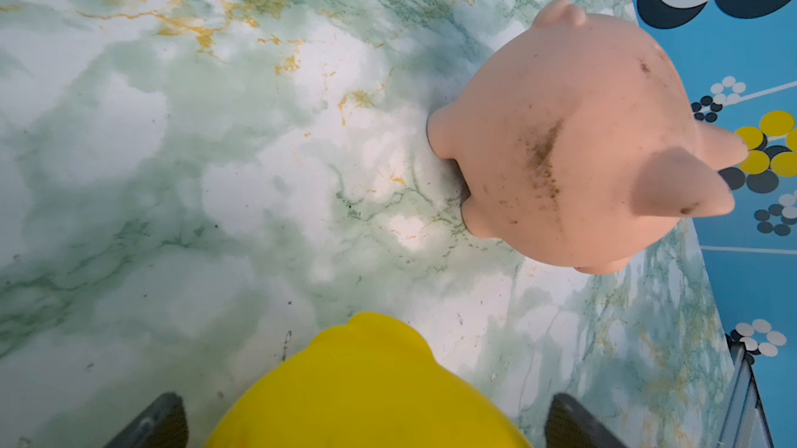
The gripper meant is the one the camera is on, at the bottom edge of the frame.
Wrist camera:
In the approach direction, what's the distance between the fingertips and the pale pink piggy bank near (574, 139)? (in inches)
3.0
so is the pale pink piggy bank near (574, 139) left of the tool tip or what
No.
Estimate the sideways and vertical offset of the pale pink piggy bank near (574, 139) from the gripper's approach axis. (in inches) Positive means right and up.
(3.2, 1.5)
